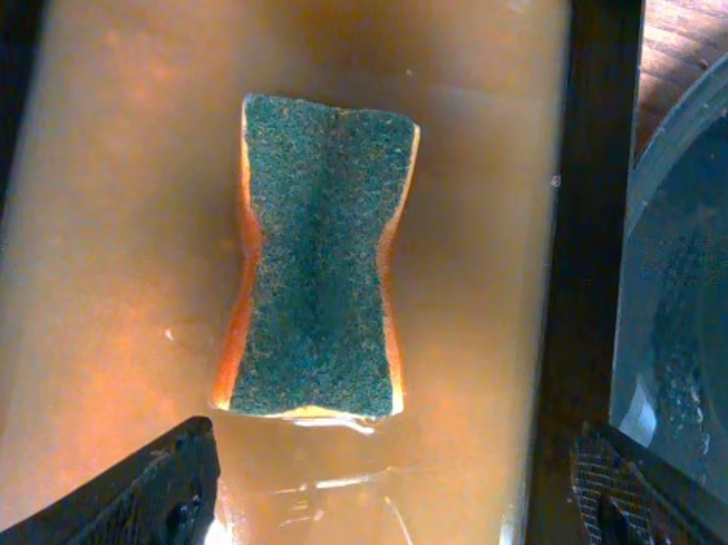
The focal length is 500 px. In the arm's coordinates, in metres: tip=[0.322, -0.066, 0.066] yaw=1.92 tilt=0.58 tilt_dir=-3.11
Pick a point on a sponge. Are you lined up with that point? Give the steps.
Sponge: at (311, 349)
Spot straight below the gripper: (360, 405)
Gap right in the picture ≈ -0.014 m
Gap up in the picture ≈ 0.015 m
Picture right, in the arm's axes = (cos(yaw), sin(yaw)) = (cos(1.92), sin(1.92)) = (-0.342, 0.940)
Picture up, in the arm's axes = (-sin(yaw), cos(yaw)) = (-0.940, -0.342)
Move = gap right × picture right + gap up × picture up = -0.014 × (-0.342, 0.940) + 0.015 × (-0.940, -0.342) = (-0.009, -0.018) m
Goal = tip + move = (0.322, -0.066) + (-0.009, -0.018) = (0.313, -0.084) m
Distance to move = √((-0.009)² + (-0.018)²) = 0.02012 m
Lined up (within 0.02 m)? 0.02012 ≥ 0.02, so no
